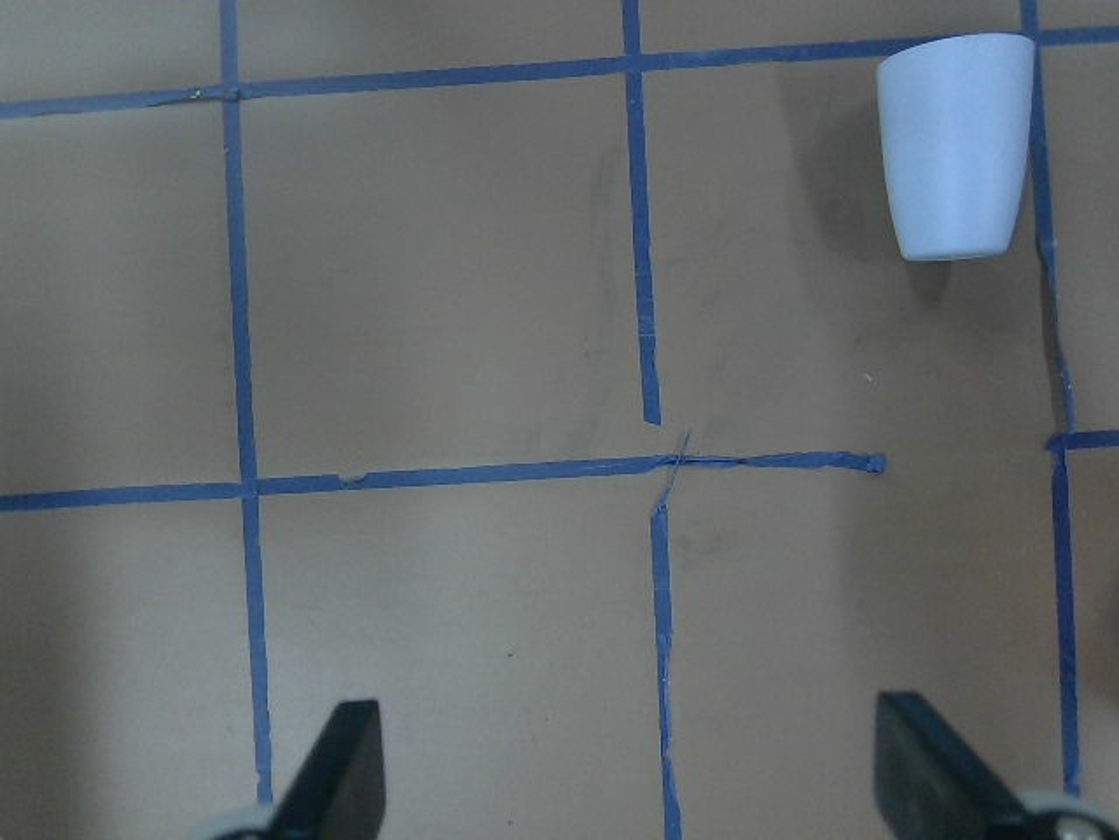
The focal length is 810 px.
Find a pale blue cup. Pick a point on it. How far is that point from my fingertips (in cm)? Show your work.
Where the fingertips would meet: pixel (623, 714), depth ~ 16.0 cm
Pale blue cup: pixel (953, 95), depth ~ 41.1 cm
Ahead = object depth - fingertip depth = 41.1 - 16.0 = 25.1 cm
Right of the fingertips ~ 18.7 cm
Down from the fingertips ~ -22.4 cm
Total distance = sqrt(ahead**2 + right**2 + down**2) = sqrt(25.1**2 + 18.7**2 + (-22.4)**2) = 38.5 cm
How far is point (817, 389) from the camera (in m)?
0.478
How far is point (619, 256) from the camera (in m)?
0.480
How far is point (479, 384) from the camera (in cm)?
48.2
